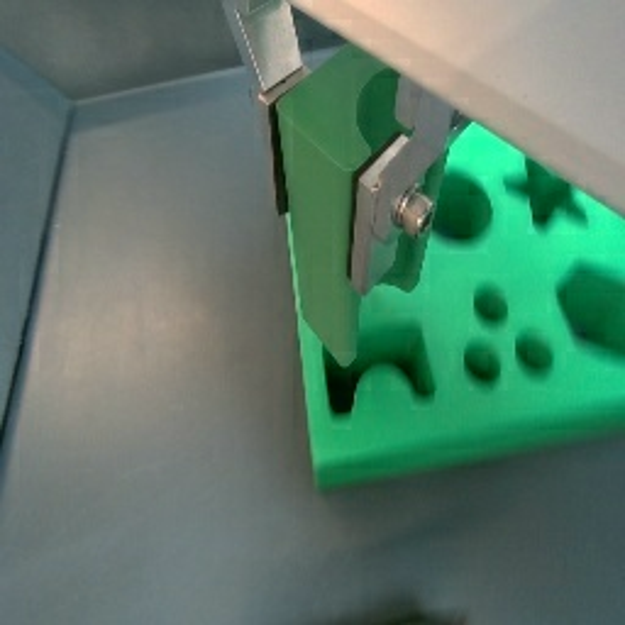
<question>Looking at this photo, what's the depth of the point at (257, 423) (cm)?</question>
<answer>~27cm</answer>
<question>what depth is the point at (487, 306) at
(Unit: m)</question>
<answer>~0.25m</answer>
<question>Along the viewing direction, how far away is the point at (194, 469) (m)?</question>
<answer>~0.26m</answer>
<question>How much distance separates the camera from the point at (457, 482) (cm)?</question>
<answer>~25cm</answer>
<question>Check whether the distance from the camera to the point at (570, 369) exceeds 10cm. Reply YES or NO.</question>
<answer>YES</answer>
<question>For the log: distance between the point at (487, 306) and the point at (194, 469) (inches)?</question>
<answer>~8in</answer>
